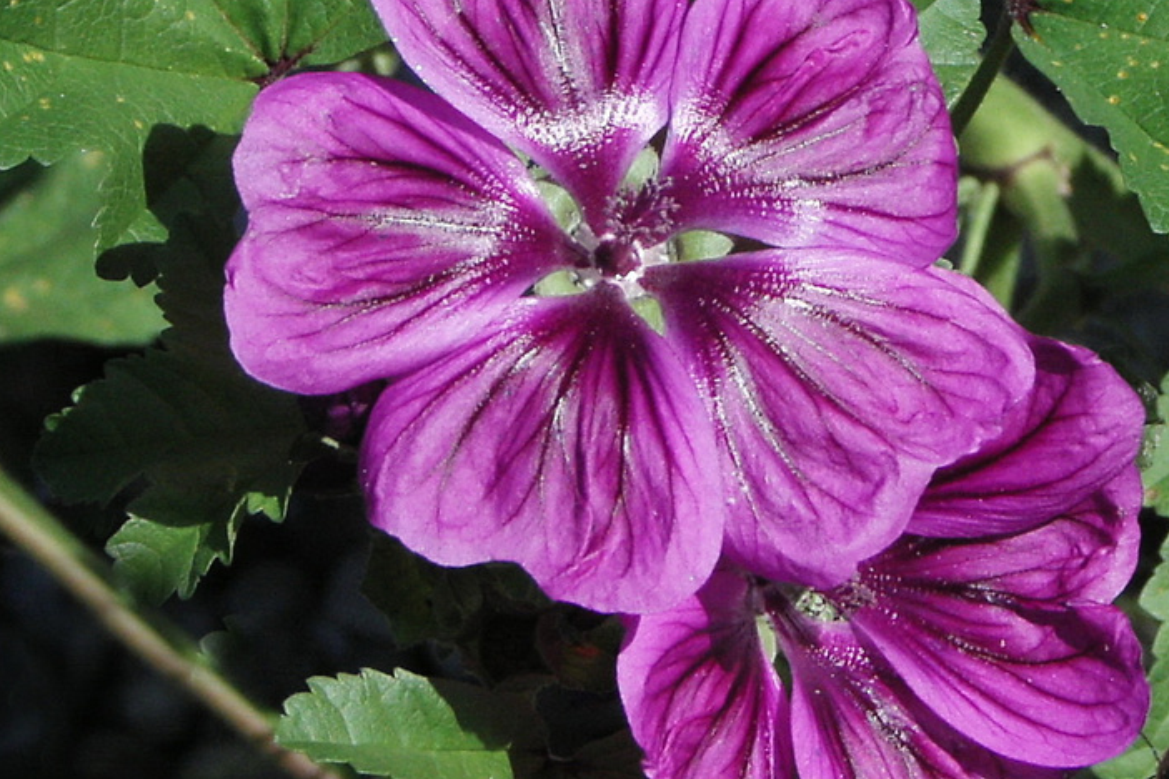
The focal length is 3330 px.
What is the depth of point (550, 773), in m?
0.245
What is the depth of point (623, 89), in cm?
22.6
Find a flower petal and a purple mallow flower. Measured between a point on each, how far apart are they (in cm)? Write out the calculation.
Flower petal: pixel (836, 391), depth ≈ 21.7 cm
Purple mallow flower: pixel (621, 250), depth ≈ 22.8 cm
Gap in the image plane ≈ 1.7 cm
Depth gap = 22.8 − 21.7 = 1.1 cm
Total distance = √(gap in the image plane² + depth gap²) = √(1.7² + 1.1²) = 2.0 cm
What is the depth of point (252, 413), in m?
0.237
